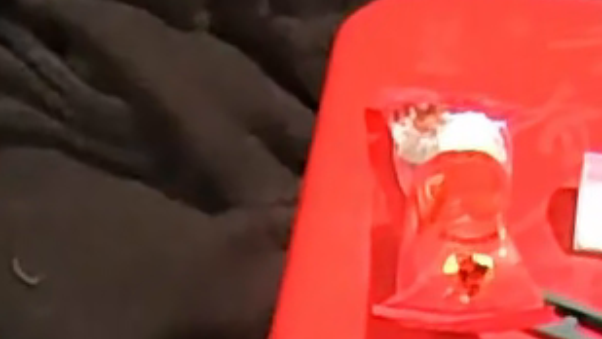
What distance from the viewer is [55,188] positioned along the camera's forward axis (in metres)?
0.890

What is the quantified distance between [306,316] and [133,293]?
1.291 ft

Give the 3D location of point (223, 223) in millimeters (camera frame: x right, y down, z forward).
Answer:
(-56, 39, 881)

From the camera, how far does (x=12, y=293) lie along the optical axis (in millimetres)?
859

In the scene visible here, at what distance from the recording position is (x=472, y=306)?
0.459m

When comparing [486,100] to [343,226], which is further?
[486,100]

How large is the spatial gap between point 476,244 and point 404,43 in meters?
0.180

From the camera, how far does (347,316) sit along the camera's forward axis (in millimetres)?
491

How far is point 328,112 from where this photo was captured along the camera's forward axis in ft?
1.934

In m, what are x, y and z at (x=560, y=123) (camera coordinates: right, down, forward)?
(0.125, -0.022, 0.581)

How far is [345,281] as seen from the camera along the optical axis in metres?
0.506

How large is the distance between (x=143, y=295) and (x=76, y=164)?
109 millimetres

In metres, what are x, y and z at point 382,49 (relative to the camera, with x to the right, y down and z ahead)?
(0.041, -0.060, 0.615)

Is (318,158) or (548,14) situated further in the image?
(548,14)

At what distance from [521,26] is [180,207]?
1.102ft

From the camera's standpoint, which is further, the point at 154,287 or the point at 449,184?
the point at 154,287

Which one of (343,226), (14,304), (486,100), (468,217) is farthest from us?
(14,304)

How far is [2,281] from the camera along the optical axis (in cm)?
86.1

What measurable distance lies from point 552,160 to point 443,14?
11.3 cm

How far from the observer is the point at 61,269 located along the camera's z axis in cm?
86.4

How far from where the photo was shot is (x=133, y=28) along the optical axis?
0.892 meters

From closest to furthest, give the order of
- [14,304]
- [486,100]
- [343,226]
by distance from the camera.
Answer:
[343,226]
[486,100]
[14,304]

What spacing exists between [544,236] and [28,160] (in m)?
0.487
